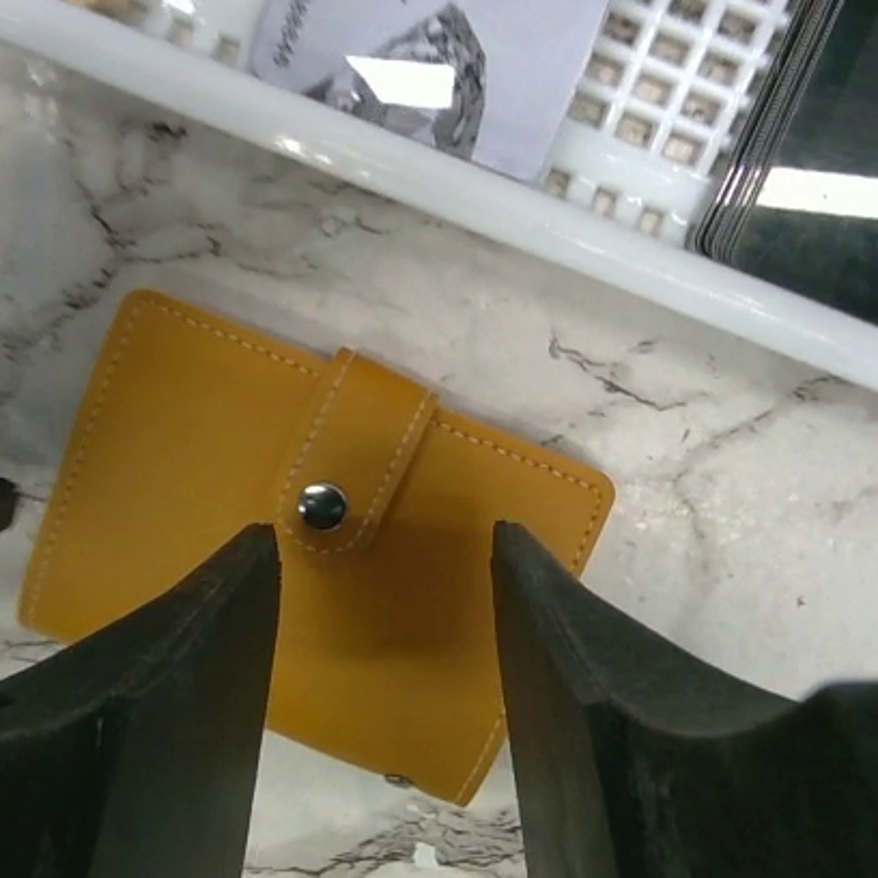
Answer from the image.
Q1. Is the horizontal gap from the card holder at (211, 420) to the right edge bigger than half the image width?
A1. Yes.

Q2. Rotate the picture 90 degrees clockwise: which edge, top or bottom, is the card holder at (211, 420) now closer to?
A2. Top.

